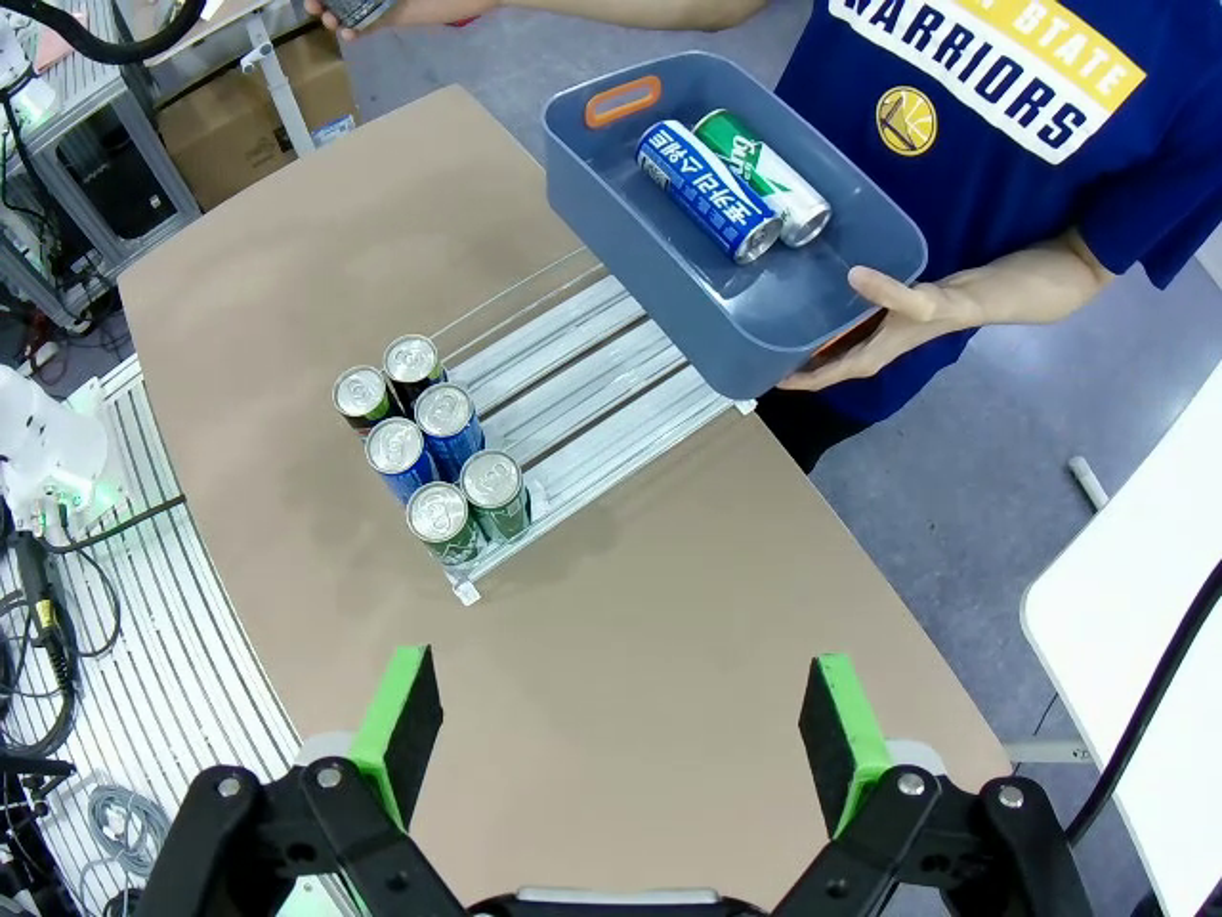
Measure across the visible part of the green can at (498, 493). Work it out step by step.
True size ~ 4.6 cm
Edges: (472, 507), (522, 482)
Size in pixels = sqrt((522 - 472)**2 + (507 - 482)**2) = 56 px
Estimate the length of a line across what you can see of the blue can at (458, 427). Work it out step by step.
True size ~ 4.8 cm
Edges: (426, 440), (478, 420)
Size in pixels = sqrt((478 - 426)**2 + (440 - 420)**2) = 56 px
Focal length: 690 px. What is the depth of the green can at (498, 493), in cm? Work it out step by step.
Depth = focal length * true size / size in pixels = 690 * 4.6 / 56 = 56.7 cm
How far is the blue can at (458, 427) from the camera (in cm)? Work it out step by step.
Depth = focal length * true size / size in pixels = 690 * 4.8 / 56 = 59.1 cm
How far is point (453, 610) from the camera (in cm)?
66.9
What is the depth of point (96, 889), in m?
0.62
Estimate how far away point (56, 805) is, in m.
0.67
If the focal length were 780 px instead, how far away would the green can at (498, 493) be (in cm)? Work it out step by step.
Depth = focal length * true size / size in pixels = 780 * 4.6 / 56 = 64.1 cm
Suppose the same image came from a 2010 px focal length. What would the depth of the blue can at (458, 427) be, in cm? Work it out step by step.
Depth = focal length * true size / size in pixels = 2010 * 4.8 / 56 = 172.3 cm
